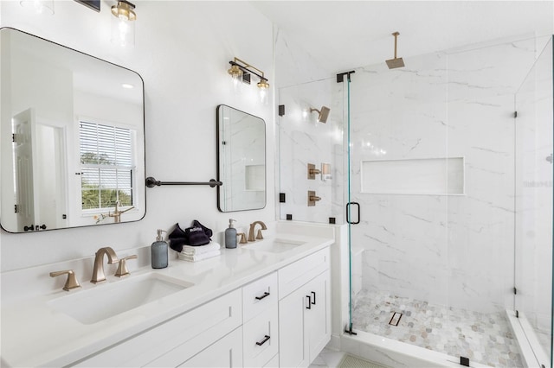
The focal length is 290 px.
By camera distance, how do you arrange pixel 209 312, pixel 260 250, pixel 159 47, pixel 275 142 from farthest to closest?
pixel 275 142, pixel 260 250, pixel 159 47, pixel 209 312

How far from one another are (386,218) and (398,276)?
1.73 ft

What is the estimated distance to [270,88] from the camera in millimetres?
2504

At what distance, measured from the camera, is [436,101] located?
8.77 ft

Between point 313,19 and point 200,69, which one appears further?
point 313,19

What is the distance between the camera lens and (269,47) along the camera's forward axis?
2.47 meters

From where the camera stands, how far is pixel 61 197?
118 cm

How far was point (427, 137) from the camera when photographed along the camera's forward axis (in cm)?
280

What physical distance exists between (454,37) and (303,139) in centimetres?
166

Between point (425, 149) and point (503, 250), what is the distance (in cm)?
106

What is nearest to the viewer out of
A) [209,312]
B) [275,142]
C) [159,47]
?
[209,312]

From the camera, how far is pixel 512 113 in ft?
7.52

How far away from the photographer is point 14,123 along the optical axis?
1049 millimetres

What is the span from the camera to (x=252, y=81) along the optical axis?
7.47 ft

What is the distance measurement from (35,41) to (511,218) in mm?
3086

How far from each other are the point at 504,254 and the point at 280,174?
1890mm

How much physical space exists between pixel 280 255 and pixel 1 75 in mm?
1413

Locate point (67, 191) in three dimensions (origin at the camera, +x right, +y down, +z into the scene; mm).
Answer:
(-849, 30, 1194)

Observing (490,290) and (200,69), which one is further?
(490,290)

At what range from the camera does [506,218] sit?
232 cm

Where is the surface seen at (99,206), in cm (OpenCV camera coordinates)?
(-78, 10, 129)

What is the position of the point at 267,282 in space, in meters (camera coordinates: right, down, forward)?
(-0.05, 0.49, 1.47)

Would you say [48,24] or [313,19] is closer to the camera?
[48,24]
